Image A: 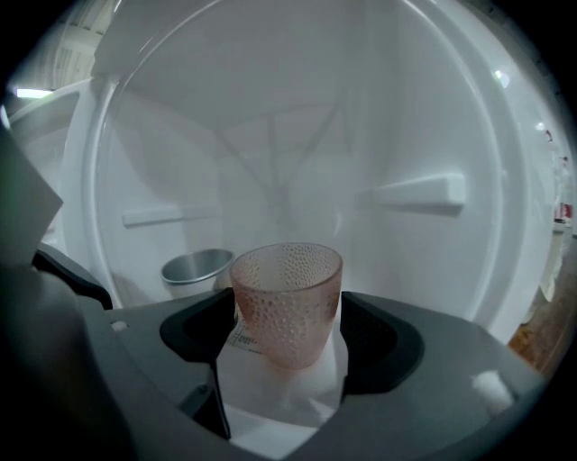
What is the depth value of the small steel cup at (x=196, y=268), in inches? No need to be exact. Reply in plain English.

Roughly 6 in.

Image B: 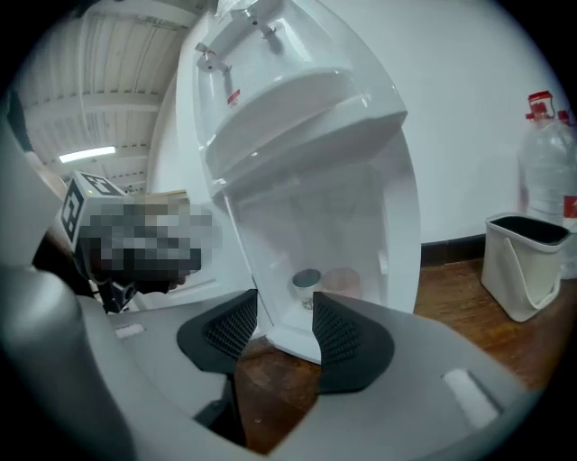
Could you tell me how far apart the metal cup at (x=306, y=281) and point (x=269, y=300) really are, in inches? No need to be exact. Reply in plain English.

approx 4 in

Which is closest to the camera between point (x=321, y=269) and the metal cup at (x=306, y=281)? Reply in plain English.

The metal cup at (x=306, y=281) is the nearer one.

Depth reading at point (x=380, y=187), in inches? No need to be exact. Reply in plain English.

About 5 in from the camera.

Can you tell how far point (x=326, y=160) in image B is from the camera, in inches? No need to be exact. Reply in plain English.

It's roughly 6 in from the lens.

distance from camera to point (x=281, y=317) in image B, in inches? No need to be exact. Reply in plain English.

It's about 13 in away.

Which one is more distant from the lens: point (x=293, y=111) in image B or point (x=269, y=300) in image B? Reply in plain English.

point (x=269, y=300) in image B

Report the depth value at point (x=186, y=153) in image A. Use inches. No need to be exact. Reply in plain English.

That's 6 in.

